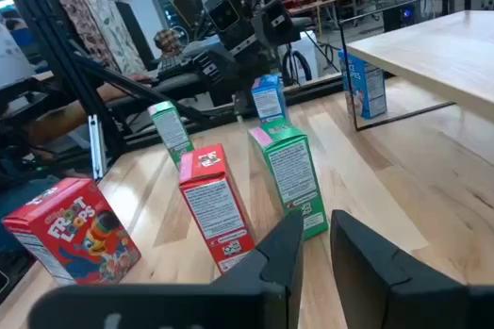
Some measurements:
Which way is the red box @ (65, 225), left or right of the gripper jaws? left
How much farther forward along the gripper's axis is the red box @ (65, 225) than the fingertips? ~16.7 cm
Is moving up or moving down in the wrist cam view what aims the gripper at the red box @ (65, 225)? down
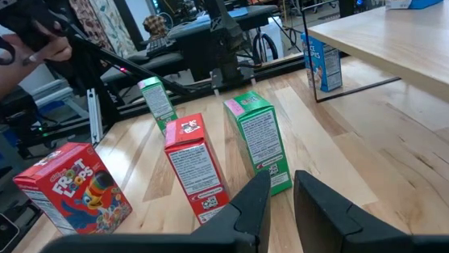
Which way is the green cereal box @ (250, 111), left or right of the gripper jaws? left
How much farther forward along the gripper's axis is the red box @ (67, 183) than the fingertips? ~16.7 cm
Is moving up or moving down in the wrist cam view what aims the gripper at the red box @ (67, 183)? down
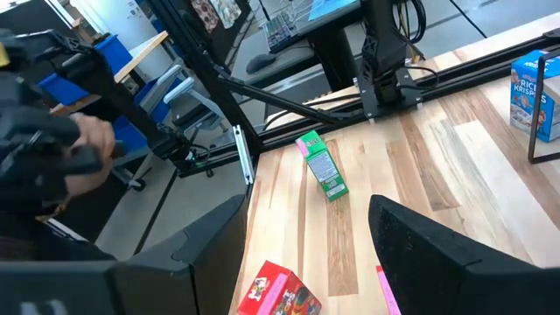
Which way is the green cereal box @ (311, 145), left or right of the gripper jaws? right
How much farther forward along the gripper's axis is the red box @ (278, 296) than the fingertips? ~16.4 cm
Is moving up or moving down in the wrist cam view what aims the gripper at the red box @ (278, 296)? down
